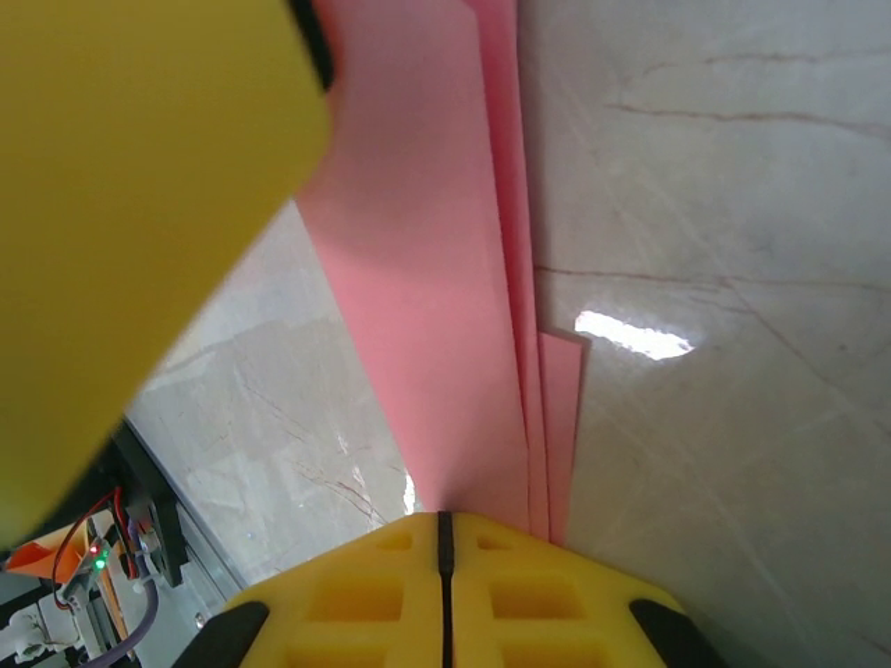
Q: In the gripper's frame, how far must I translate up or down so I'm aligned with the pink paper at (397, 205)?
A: Up 55 mm
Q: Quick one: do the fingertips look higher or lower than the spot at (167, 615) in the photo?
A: Higher
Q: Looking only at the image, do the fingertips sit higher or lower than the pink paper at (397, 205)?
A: Lower
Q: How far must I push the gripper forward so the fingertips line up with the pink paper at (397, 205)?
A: About 1 centimeter
